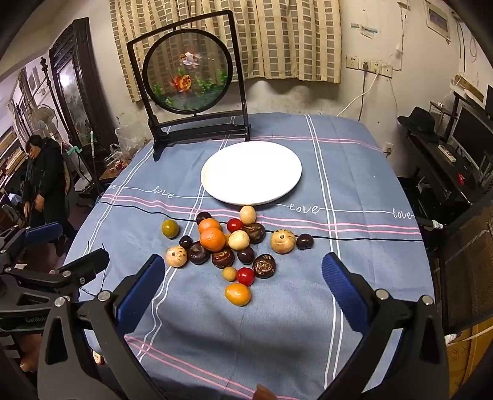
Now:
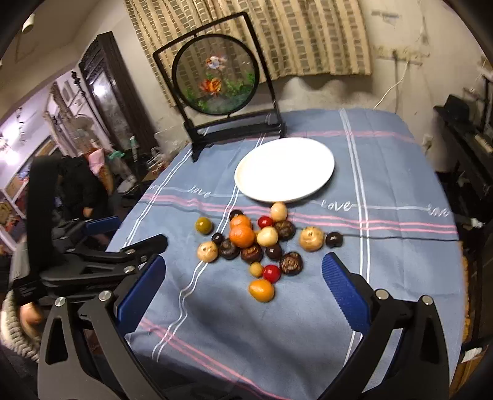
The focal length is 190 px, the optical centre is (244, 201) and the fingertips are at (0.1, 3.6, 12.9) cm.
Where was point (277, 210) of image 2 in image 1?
[246, 213]
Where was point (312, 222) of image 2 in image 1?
[281, 225]
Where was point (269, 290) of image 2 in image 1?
[246, 293]
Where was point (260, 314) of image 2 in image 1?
[238, 317]
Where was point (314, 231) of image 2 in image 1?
[285, 233]
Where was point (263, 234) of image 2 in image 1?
[235, 238]
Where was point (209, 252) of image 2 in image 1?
[179, 257]
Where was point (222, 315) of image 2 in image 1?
[199, 322]
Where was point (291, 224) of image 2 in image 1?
[261, 227]
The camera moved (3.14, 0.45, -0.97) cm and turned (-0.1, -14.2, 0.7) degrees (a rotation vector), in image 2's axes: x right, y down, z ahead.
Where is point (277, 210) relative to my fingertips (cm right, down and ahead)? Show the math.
Match in image 1: (246, 213)
Lens distortion: small
Without the rotation = (246, 213) rotated by (0.1, 14.2, -0.7) degrees = (294, 213)
Disparity in x = 294 - 277 = 17 px
Pixels from centre = 294 - 244 = 50 px
Depth = (focal length * move right - pixels from centre * move ahead) / disparity = (190 * 3.14 - 50 * (-0.97)) / 17 = (596.6 - (-48.5)) / 17 = 645.1 / 17 = 37.9 cm
Right of the camera = (x - centre x) * depth / focal length = (277 - 244) * 37.9 / 190 = 6.6 cm
Down from the camera = (y - centre y) * depth / focal length = (210 - 201) * 37.9 / 190 = 1.8 cm
Offset = (right, down, depth) - fingertips = (6.6, 1.8, 37.9) - (0.1, 3.6, 12.9) = (6.5, -1.8, 25.0) cm
Would the fingertips close on that exact spot? no
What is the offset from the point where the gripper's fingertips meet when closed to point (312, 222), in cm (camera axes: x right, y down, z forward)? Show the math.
Match in image 1: (281, 225)
Lens distortion: too large to triangulate
Depth by eye: about 35.7 cm
Right of the camera: about 13.5 cm
Down from the camera: about 4.3 cm
Offset = (right, down, depth) - fingertips = (13.5, 4.3, 35.7) - (0.1, 3.6, 12.9) = (13.4, 0.7, 22.8) cm
Would the fingertips close on that exact spot? no
